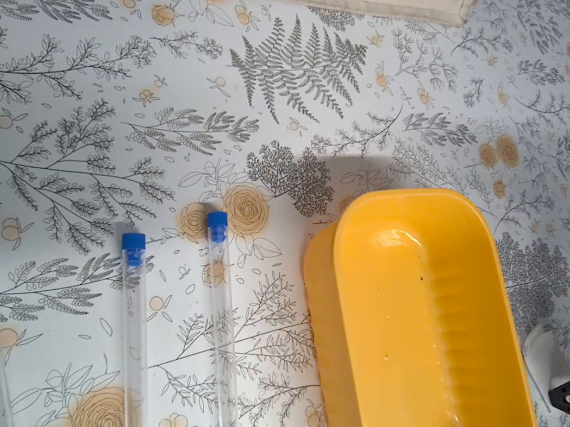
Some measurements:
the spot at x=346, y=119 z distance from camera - 37.0 centimetres
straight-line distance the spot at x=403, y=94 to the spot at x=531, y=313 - 26.9 centimetres
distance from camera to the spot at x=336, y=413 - 26.0 centimetres
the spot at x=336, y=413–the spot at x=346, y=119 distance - 24.7 centimetres
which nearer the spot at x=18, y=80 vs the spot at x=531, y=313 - the spot at x=18, y=80
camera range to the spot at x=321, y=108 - 35.8 centimetres
